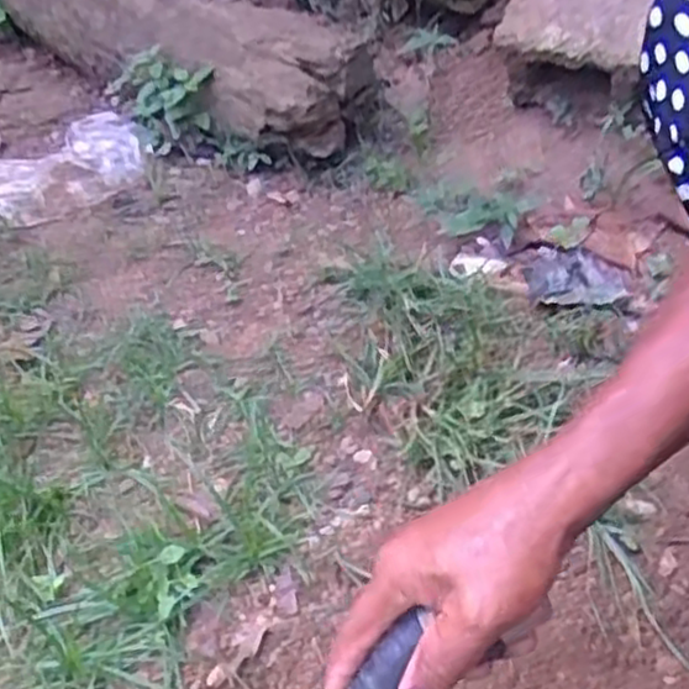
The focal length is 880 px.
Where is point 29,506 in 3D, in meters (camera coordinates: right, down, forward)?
(-0.226, 0.117, 0.625)

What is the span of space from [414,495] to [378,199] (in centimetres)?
46.9

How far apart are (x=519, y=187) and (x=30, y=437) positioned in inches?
22.87

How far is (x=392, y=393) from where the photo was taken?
724 mm

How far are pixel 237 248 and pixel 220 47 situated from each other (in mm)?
256

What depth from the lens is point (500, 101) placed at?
1065mm

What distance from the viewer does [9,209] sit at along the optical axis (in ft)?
3.36

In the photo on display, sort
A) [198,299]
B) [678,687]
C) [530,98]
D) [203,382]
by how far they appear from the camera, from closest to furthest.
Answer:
[678,687]
[203,382]
[198,299]
[530,98]

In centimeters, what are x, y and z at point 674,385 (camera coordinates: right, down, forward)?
(13.5, 1.8, 35.9)

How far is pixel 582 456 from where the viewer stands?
35.7 cm

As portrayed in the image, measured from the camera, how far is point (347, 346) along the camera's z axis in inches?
31.74

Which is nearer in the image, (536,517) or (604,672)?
(536,517)

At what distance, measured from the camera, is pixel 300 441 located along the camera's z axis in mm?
710

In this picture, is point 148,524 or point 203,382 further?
point 203,382

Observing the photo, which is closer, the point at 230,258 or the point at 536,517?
the point at 536,517

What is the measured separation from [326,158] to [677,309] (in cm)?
70.9

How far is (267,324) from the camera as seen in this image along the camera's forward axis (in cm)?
85.3

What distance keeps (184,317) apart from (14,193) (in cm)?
33.8

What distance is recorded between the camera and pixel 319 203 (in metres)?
1.04

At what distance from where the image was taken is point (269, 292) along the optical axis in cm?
88.7

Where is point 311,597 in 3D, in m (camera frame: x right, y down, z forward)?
(-0.022, 0.172, 0.582)

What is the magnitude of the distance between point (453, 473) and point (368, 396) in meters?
0.12

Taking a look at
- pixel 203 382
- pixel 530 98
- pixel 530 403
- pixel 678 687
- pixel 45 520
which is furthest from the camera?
pixel 530 98
